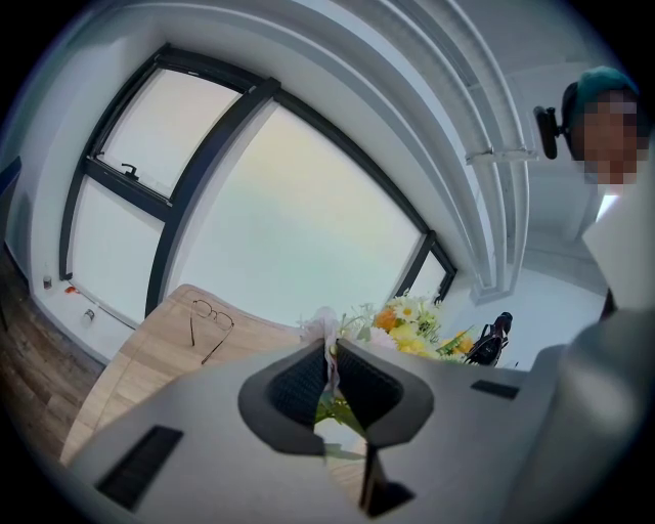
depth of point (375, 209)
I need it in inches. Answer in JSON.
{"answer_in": 41.8}
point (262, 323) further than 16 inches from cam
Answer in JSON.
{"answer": true}
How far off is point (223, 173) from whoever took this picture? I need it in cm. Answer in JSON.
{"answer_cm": 64.5}
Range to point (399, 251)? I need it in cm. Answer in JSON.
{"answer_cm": 126.3}
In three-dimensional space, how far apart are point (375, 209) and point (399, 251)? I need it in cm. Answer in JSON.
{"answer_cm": 44.8}
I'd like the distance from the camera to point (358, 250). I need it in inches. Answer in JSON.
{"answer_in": 42.6}
